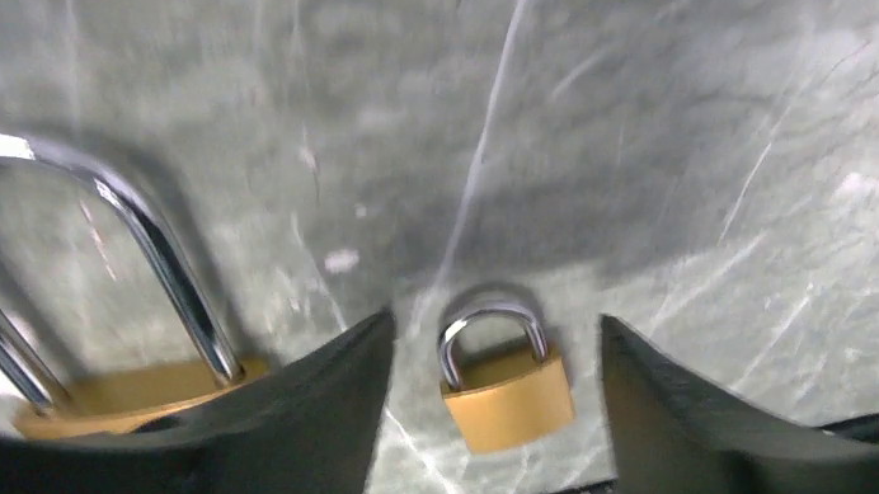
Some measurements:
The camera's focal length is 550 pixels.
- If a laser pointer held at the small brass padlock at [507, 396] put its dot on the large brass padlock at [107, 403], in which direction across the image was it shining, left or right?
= left
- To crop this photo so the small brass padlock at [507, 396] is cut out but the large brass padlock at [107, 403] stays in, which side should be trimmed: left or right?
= right
